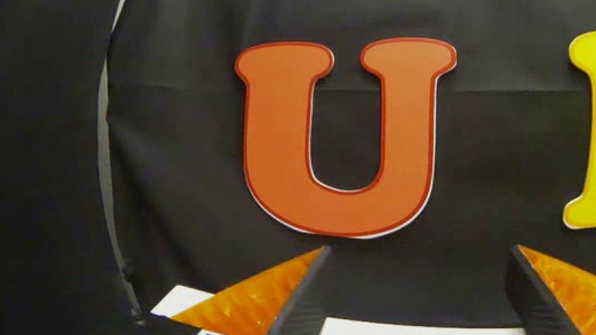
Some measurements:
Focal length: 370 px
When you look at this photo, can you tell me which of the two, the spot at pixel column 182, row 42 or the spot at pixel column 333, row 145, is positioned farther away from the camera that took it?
the spot at pixel column 182, row 42
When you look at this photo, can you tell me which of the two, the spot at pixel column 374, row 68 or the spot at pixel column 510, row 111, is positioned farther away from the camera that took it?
the spot at pixel column 374, row 68
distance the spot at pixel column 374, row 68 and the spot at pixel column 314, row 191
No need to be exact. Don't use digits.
seven inches
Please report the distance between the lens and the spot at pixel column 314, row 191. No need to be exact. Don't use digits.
eighteen inches
